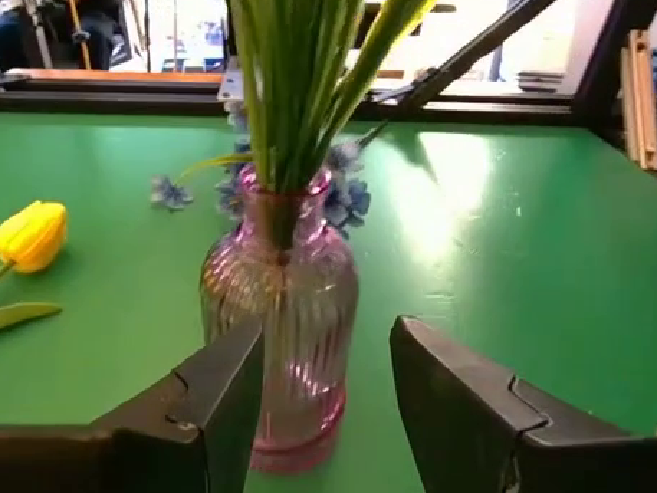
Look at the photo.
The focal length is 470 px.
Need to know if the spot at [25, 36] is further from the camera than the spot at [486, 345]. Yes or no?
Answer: yes
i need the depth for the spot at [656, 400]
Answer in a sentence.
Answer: The spot at [656, 400] sits 10 in from the camera.
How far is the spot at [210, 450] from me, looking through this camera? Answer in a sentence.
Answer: The estimated depth of the spot at [210, 450] from the camera is 2 in.
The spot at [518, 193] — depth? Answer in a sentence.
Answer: The scene depth at the spot at [518, 193] is 17 in.
